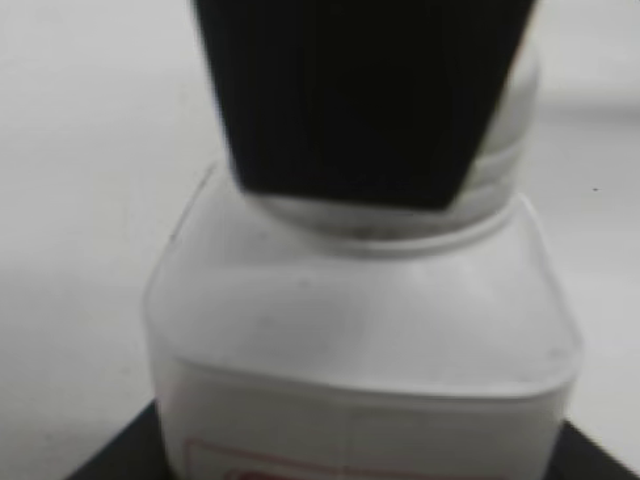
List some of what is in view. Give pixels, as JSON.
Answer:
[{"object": "cap", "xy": [508, 137]}]

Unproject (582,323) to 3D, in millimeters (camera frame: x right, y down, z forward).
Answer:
(82, 26, 201)

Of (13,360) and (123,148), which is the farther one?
(123,148)

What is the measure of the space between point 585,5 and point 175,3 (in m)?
0.281

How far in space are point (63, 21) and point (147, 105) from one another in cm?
12.5

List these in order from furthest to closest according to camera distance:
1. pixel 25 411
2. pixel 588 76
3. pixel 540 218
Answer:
1. pixel 588 76
2. pixel 540 218
3. pixel 25 411

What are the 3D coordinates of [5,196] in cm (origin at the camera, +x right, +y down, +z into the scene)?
(-11.4, -1.6, 23.7)

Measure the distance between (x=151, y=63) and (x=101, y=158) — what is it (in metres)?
0.097

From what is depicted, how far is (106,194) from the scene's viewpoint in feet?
0.796

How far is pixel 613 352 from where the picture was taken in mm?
193

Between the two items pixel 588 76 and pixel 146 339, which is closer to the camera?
pixel 146 339

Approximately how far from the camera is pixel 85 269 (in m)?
0.209

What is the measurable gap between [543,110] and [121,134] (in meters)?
0.198

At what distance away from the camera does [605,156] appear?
0.283 m

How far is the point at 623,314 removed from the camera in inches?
8.13

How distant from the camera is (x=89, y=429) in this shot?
0.164m

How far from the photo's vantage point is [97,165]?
0.257 meters

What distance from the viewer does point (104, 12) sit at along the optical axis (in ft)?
1.299
